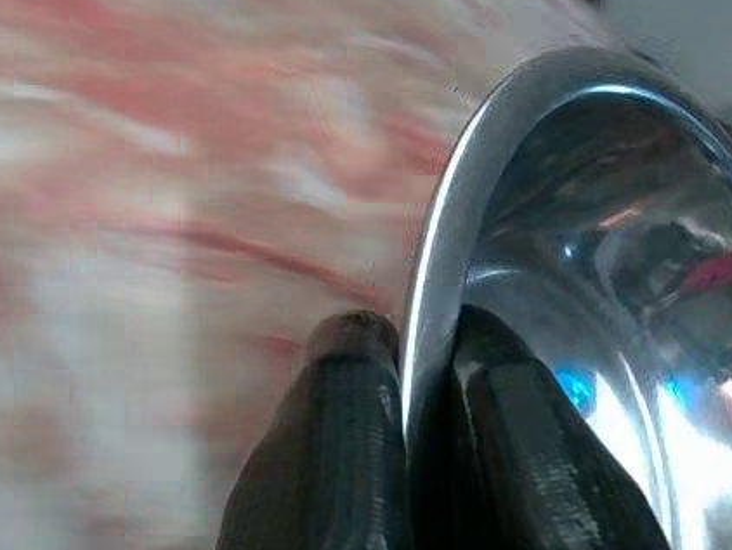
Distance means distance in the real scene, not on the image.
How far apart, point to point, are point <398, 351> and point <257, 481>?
about 1 inch

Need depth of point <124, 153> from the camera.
about 10 inches

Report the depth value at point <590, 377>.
about 7 inches

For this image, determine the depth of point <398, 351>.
about 3 inches

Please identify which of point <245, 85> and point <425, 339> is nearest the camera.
point <425, 339>

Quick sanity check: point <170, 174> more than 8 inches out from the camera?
yes

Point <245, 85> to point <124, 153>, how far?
about 3 inches

